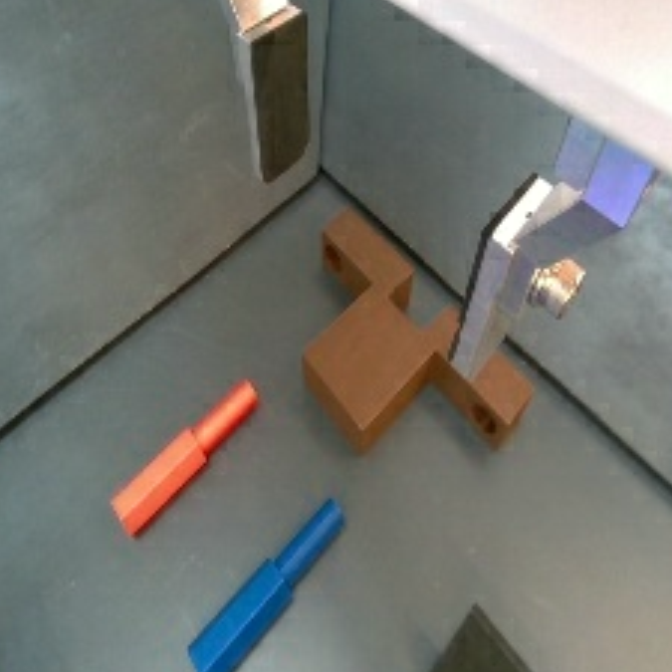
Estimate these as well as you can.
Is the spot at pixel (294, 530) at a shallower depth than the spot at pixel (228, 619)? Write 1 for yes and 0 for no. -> 0
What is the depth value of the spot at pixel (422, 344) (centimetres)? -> ~32.0 cm
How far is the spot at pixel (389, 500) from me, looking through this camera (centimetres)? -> ~30.1 cm
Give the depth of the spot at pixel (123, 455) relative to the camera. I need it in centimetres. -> ~31.5 cm
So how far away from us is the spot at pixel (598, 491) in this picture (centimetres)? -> ~30.4 cm
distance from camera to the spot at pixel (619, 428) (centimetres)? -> ~31.3 cm
